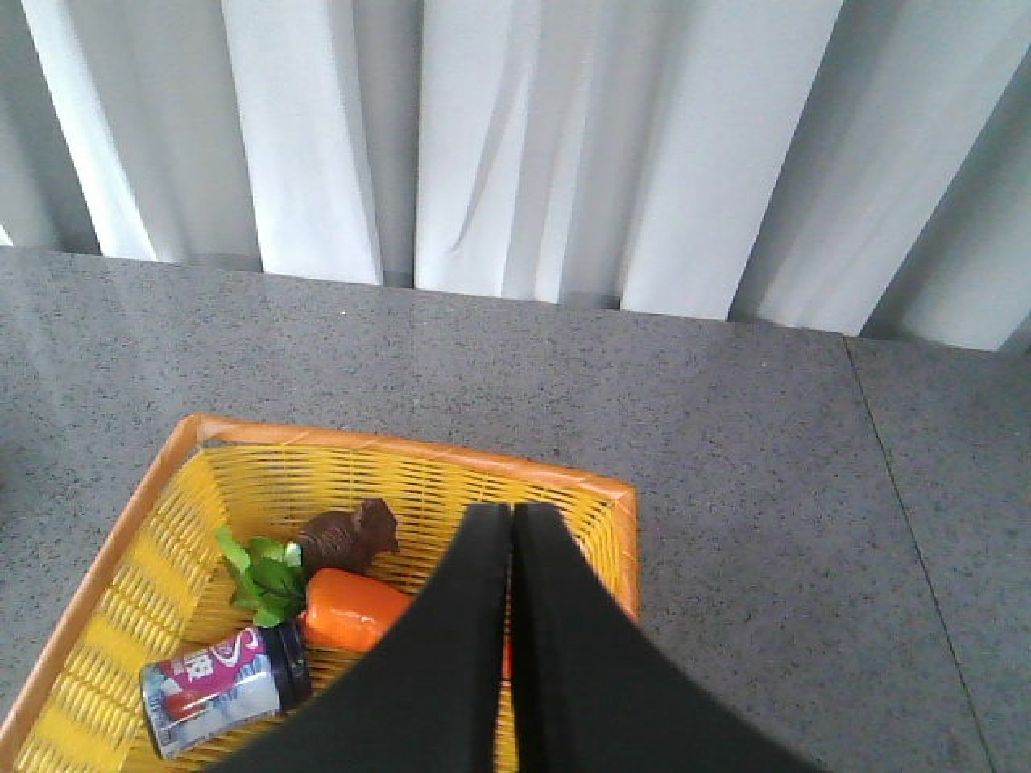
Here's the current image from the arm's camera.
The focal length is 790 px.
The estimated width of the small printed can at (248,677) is 41 mm.
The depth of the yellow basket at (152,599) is 442 mm.
